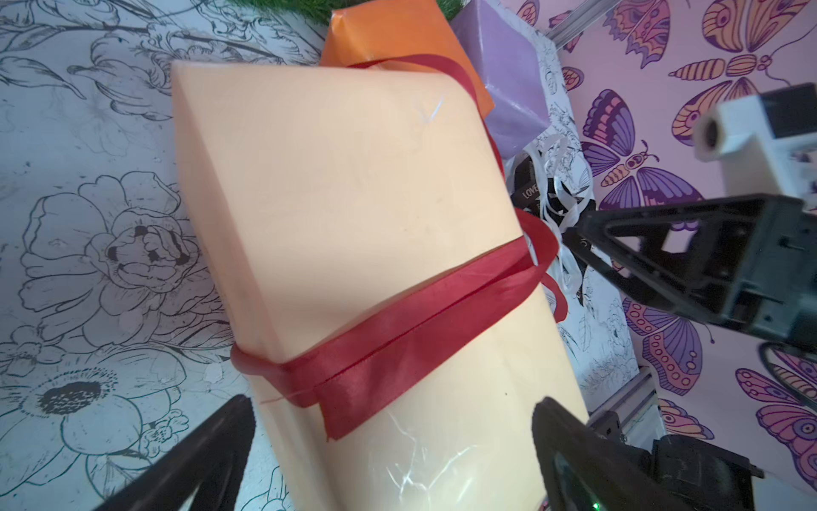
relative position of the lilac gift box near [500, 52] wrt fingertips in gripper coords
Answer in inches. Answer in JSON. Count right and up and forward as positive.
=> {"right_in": 5.2, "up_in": 5.3, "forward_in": 14.0}
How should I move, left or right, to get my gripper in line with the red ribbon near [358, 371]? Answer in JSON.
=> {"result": "left"}
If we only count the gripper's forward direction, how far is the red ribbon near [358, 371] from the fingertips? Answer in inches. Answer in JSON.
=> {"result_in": 0.6}
